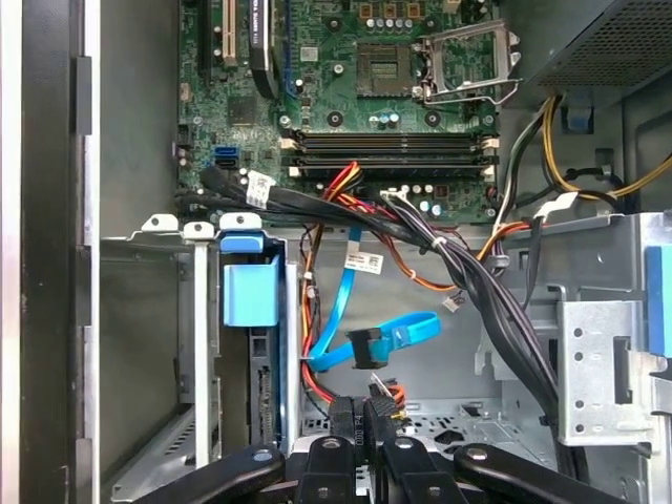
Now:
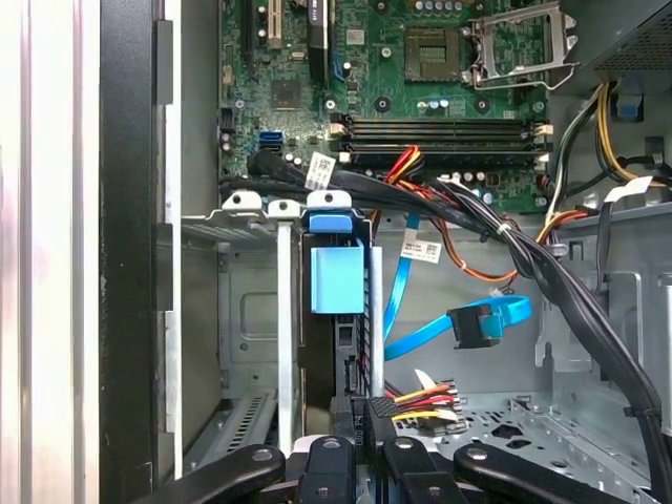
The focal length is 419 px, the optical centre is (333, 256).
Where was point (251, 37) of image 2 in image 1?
[207, 55]
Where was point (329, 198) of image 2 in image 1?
[240, 220]
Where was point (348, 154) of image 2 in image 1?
[296, 169]
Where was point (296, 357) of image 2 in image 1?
[213, 367]
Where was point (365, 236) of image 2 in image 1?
[280, 254]
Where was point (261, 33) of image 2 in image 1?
[217, 52]
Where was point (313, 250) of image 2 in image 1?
[226, 267]
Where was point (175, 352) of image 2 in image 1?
[94, 364]
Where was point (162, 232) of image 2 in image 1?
[80, 253]
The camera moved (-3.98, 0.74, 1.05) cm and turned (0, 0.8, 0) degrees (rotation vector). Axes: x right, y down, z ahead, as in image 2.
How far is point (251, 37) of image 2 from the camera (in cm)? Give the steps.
Same point in image 1: (207, 55)
Lens distortion: small
Corrected for the turn = (207, 55) rotated by (0, -0.8, 0) degrees = (201, 54)
Shift in x = 201 - 251 = -50 px
Pixels from centre = 201 - 333 = -132 px
Depth = (focal length * move right - pixels from centre * move ahead) / shift = (419 * (-3.98) - (-132) * 1.05) / (-50) = (-1667.62 - (-138.6)) / (-50) = -1529.02 / (-50) = 30.6 cm
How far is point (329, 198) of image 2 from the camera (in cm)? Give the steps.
Same point in image 1: (240, 220)
Lens distortion: small
Corrected for the turn = (240, 220) rotated by (0, -0.8, 0) degrees = (234, 220)
Shift in x = 234 - 329 = -95 px
Pixels from centre = 234 - 333 = -99 px
Depth = (focal length * move right - pixels from centre * move ahead) / shift = (419 * (-3.98) - (-99) * 1.05) / (-95) = (-1667.62 - (-103.95)) / (-95) = -1563.67 / (-95) = 16.5 cm
